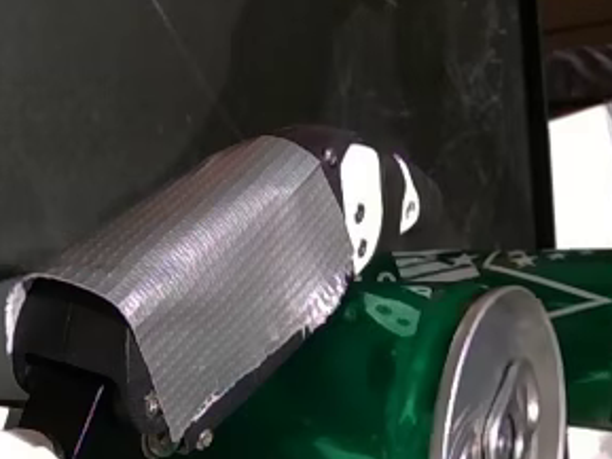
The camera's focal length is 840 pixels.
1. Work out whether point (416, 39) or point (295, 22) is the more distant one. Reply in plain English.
That's point (416, 39).
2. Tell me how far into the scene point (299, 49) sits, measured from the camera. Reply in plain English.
Approximately 314 mm.
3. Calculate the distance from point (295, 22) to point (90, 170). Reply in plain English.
Around 118 mm.
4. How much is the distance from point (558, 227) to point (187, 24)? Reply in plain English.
~336 mm
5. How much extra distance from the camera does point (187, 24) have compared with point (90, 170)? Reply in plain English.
I'd say 37 mm.
